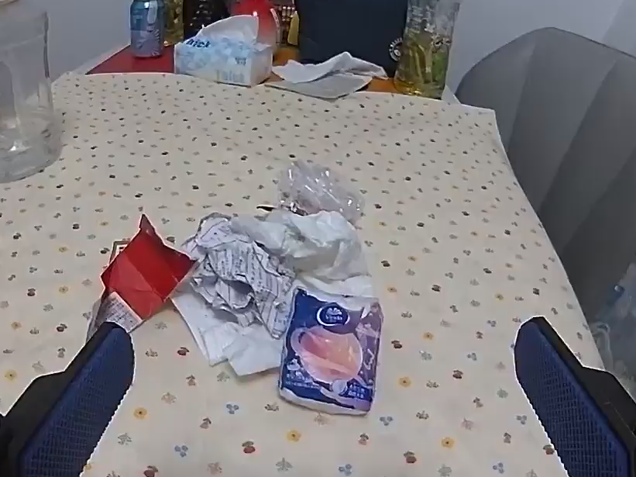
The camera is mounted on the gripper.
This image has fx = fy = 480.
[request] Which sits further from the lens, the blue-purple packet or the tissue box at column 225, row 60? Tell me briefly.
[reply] Looks like the tissue box.
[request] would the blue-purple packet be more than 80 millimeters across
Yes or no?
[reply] No.
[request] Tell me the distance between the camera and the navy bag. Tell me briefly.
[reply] About 790 millimeters from the camera.
